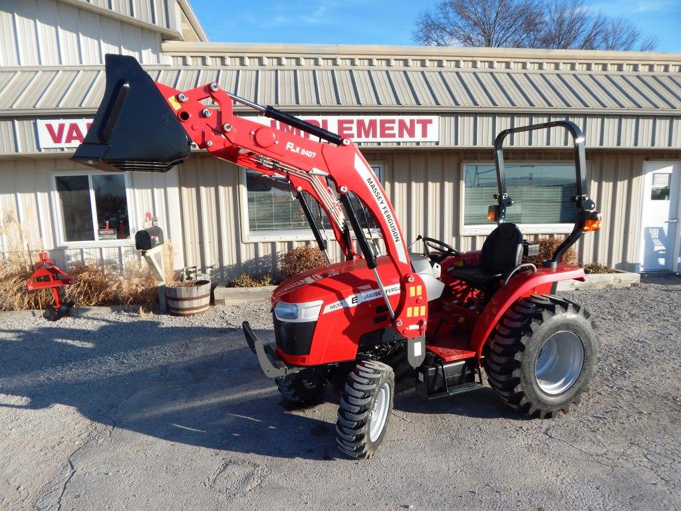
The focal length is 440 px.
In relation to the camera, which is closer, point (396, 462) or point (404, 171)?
point (396, 462)

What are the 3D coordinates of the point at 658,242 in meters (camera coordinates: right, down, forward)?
(6.14, -0.25, 8.55)

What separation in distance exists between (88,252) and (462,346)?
6560 millimetres

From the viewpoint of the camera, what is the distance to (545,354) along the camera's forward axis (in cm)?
381

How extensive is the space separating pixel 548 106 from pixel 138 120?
6.66 meters

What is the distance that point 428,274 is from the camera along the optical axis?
338 cm

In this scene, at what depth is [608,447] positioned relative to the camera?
10.2 ft

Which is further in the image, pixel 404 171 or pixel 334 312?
pixel 404 171

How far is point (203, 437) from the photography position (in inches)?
133

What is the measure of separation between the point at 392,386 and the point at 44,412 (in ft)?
9.96

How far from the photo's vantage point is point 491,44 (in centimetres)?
2442

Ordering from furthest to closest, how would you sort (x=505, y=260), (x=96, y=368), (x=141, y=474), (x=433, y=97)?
(x=433, y=97), (x=96, y=368), (x=505, y=260), (x=141, y=474)

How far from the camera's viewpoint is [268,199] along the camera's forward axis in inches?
305

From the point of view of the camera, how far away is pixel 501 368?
333cm

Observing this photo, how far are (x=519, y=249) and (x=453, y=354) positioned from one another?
1078 mm

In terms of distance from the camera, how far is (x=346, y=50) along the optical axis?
8.38m

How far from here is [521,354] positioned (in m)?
3.30

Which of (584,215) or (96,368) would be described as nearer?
(584,215)

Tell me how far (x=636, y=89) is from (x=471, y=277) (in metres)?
6.65

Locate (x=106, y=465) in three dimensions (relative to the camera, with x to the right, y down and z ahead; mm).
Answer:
(-1622, 1456, 3072)

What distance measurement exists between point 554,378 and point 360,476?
6.27 ft

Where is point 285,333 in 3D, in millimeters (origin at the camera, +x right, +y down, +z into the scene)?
(-382, 544, 3082)

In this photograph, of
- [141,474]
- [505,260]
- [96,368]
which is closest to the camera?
[141,474]
